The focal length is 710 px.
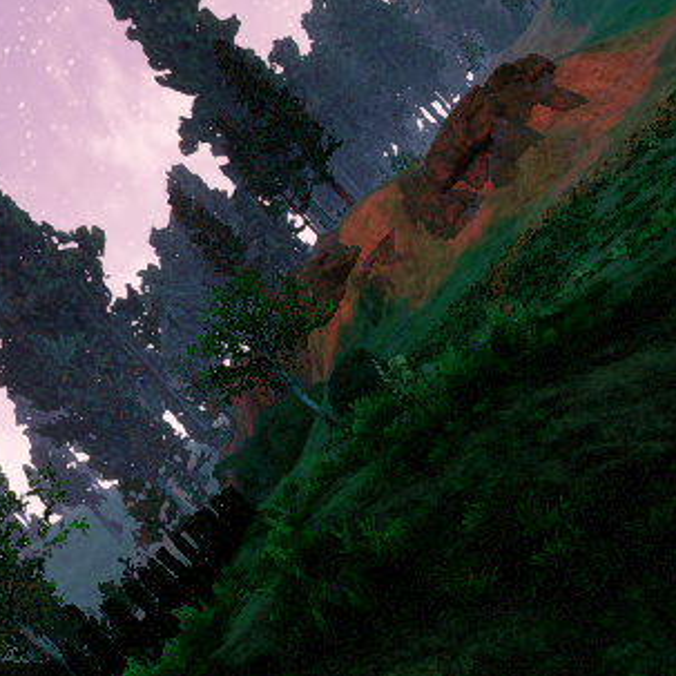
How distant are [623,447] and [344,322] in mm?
51305

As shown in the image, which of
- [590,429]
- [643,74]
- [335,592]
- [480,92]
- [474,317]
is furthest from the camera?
[480,92]

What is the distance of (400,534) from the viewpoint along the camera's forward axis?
395 centimetres

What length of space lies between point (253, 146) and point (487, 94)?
2825 cm

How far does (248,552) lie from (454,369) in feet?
21.4

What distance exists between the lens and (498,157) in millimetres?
48168

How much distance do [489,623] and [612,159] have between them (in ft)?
118

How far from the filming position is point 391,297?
5093cm

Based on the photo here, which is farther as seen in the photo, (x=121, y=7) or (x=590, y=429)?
(x=121, y=7)

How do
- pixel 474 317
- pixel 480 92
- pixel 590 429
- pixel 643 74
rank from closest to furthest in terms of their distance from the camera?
pixel 590 429, pixel 474 317, pixel 643 74, pixel 480 92

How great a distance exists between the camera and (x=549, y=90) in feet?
156

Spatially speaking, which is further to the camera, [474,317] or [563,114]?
[563,114]

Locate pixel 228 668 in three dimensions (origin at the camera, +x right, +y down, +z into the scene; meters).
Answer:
(-0.68, 2.05, 4.11)

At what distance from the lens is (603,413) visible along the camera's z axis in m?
4.60

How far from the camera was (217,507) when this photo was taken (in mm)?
14578

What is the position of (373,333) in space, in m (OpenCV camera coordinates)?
(2.48, 0.11, 51.05)

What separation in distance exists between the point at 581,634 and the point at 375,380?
1469 inches

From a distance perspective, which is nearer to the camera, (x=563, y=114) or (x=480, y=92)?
(x=563, y=114)

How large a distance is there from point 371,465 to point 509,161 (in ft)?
139

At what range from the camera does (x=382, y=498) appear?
532cm

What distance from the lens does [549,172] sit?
43.0 metres

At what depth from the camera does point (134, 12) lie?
8801cm

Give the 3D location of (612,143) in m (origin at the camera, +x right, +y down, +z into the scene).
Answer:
(13.43, -9.01, 37.92)
